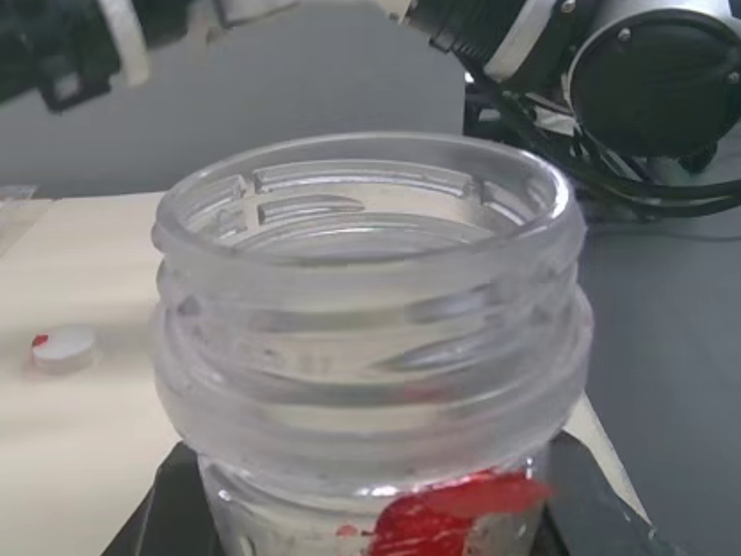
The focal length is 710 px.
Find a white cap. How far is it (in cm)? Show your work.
Pixel: (66, 350)
Opposite edges: (32, 349), (95, 349)
Size in the image = 95 - 32 = 63 px
Real size ≈ 3.5 cm
Depth = focal length · real size / size in the image = 710 · 3.5 / 63 = 39.4 cm
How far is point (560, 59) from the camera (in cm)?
26.3
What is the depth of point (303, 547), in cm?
6.1
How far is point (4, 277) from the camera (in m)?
0.52
